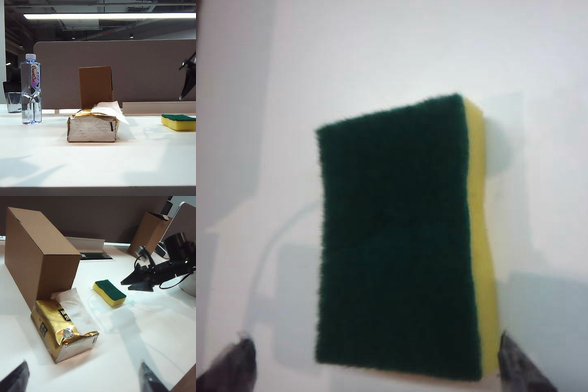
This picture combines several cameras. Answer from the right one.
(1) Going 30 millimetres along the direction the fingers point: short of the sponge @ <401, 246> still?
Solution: yep
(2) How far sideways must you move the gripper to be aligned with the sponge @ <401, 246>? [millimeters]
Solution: Laterally, the sponge @ <401, 246> lies away from the gripper tips by 3 millimetres right.
